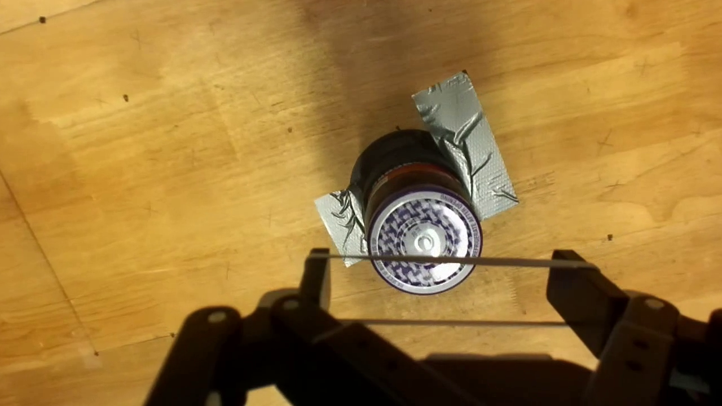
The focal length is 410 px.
1. Could you check which is nearer to the camera, point (462, 331) or point (657, 39)? Tell me briefly.
Point (657, 39), I think.
2. depth from camera for point (455, 87)
Tell me briefly.
Depth: 33.5 cm.
3. Which lies at the greater depth: point (697, 269) or point (667, 358)? Answer in a sentence.
That would be point (697, 269).
4. Work out how far point (667, 358) is from point (462, 331). Tell me briefly.
Roughly 32.1 cm.
